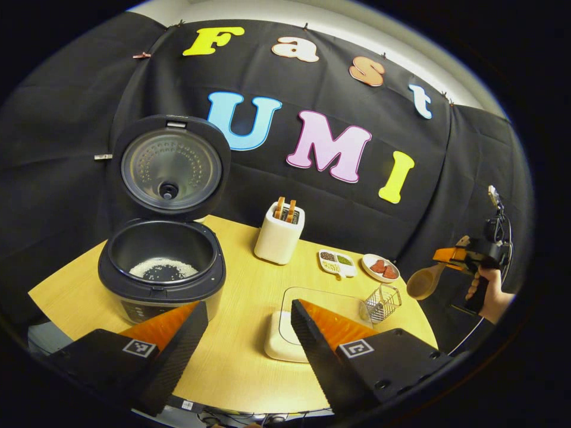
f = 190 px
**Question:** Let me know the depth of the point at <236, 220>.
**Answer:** It's 33.1 inches away.

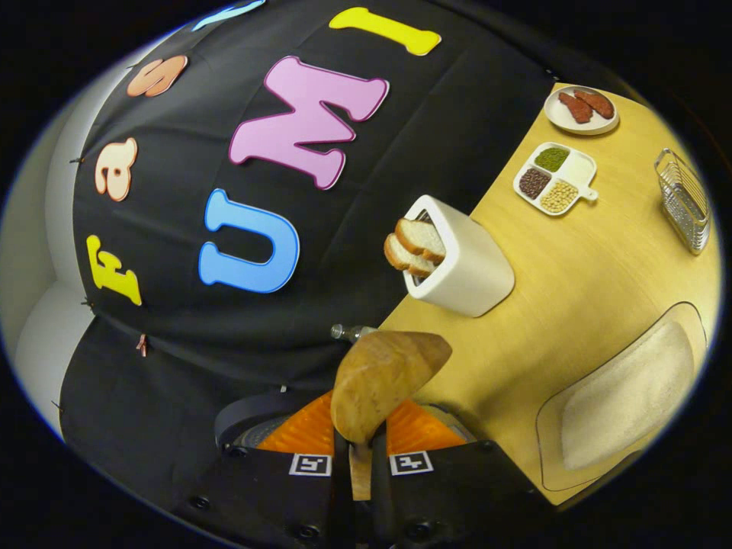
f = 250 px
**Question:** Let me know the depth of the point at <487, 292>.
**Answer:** It's 14.1 inches away.

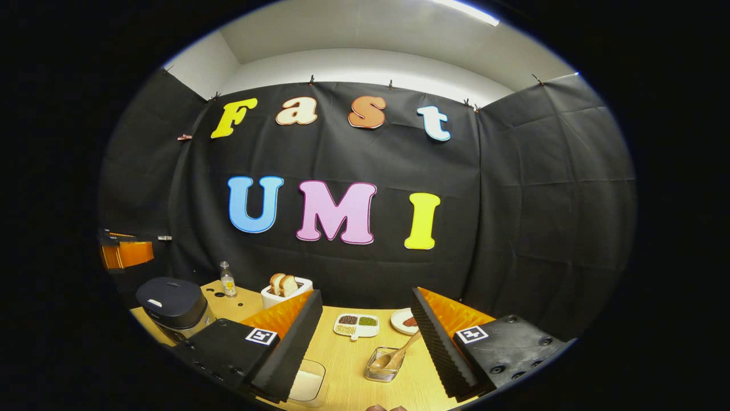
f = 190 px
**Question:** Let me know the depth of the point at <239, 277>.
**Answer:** It's 28.5 inches away.

